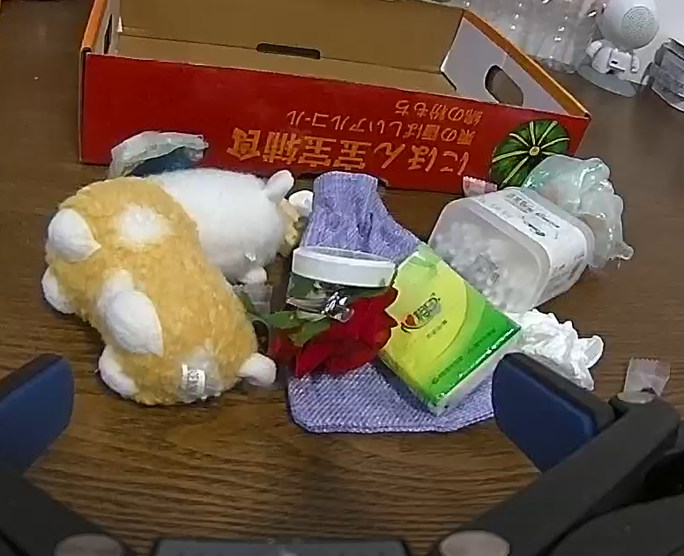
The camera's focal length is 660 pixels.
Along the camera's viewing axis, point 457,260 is 32.7 cm out.
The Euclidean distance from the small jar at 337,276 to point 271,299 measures 4.4 cm.
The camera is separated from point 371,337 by 26.5 cm.
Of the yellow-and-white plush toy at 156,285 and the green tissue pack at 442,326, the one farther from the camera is the green tissue pack.
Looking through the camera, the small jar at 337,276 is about 25.1 cm away.
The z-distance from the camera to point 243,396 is 26.7 cm.
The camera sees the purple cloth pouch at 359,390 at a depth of 27.6 cm.
